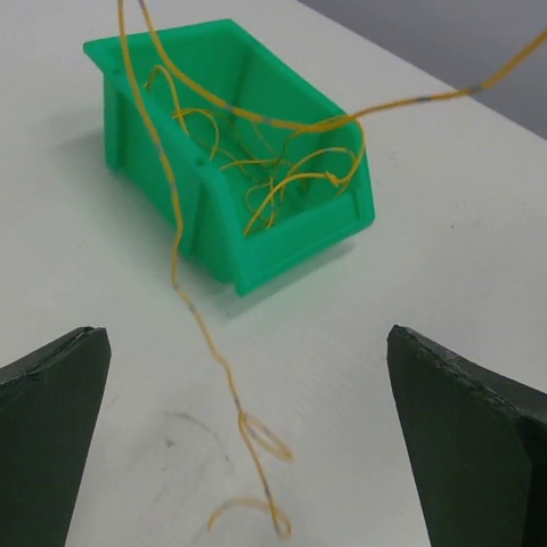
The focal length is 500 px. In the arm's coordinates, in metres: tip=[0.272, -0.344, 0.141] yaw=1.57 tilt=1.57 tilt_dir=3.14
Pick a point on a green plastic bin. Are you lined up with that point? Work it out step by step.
Green plastic bin: pixel (214, 51)
Going straight down, the gripper lands at: (193, 472)
Gap right in the picture ≈ -0.016 m, after correcting for the viewing angle (in raw pixels, the point is right of the landing spot)
Gap up in the picture ≈ 0.278 m
Picture right, in the arm's axes = (cos(yaw), sin(yaw)) = (cos(1.57), sin(1.57)) = (0.001, 1.000)
Picture up, in the arm's axes = (-sin(yaw), cos(yaw)) = (-1.000, 0.001)
Move = gap right × picture right + gap up × picture up = -0.016 × (0.001, 1.000) + 0.278 × (-1.000, 0.001) = (-0.278, -0.016) m
Goal = tip + move = (0.272, -0.344) + (-0.278, -0.016) = (-0.006, -0.360) m
Distance to move = √((-0.278)² + (-0.016)²) = 0.278 m
Lined up (within 0.02 m)? 0.278 ≥ 0.02, so no
